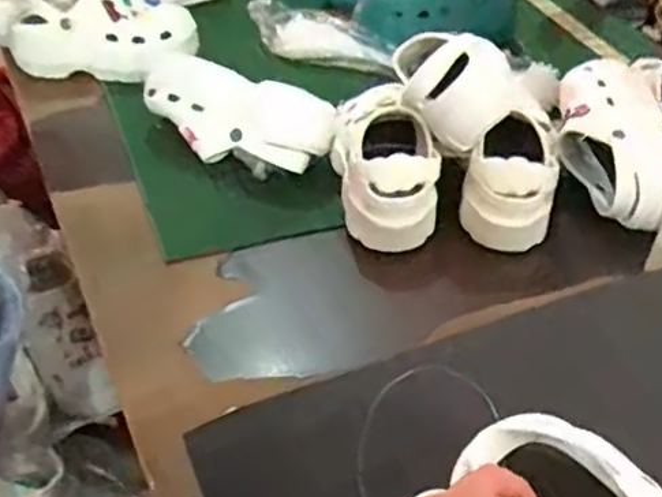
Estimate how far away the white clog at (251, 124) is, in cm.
92.7
